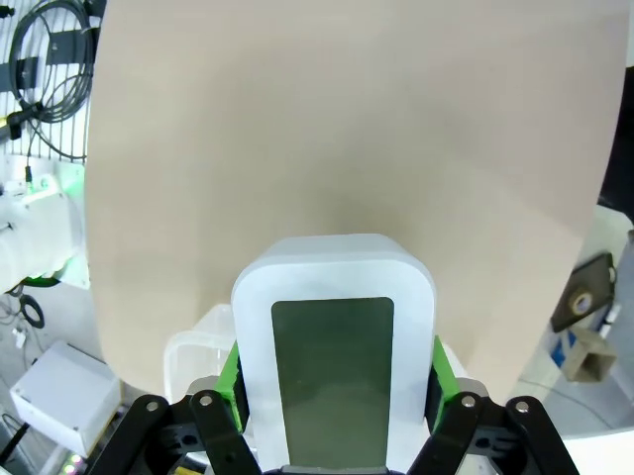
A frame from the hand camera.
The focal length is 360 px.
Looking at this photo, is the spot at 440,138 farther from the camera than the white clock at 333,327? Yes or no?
yes
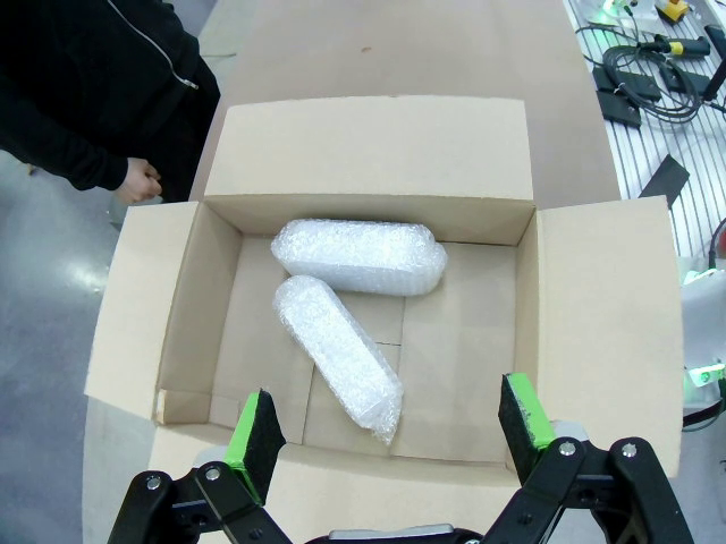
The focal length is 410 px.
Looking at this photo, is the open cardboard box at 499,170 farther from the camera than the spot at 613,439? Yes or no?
yes
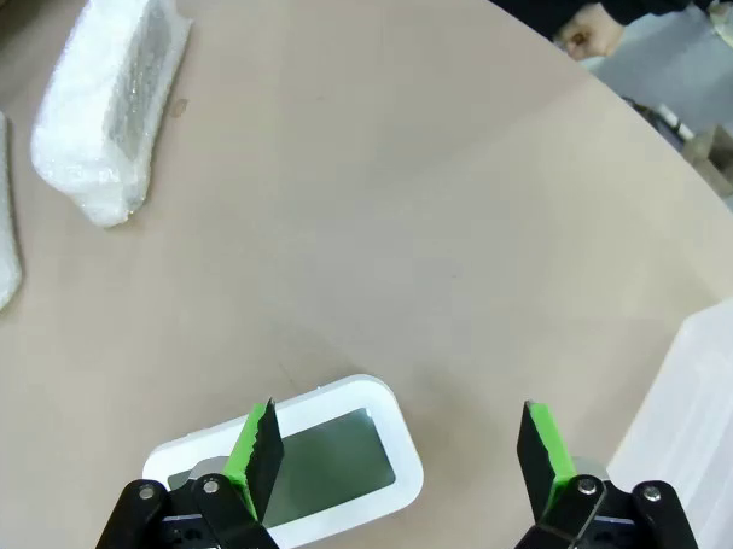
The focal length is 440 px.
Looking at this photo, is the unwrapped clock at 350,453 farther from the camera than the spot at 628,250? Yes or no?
no
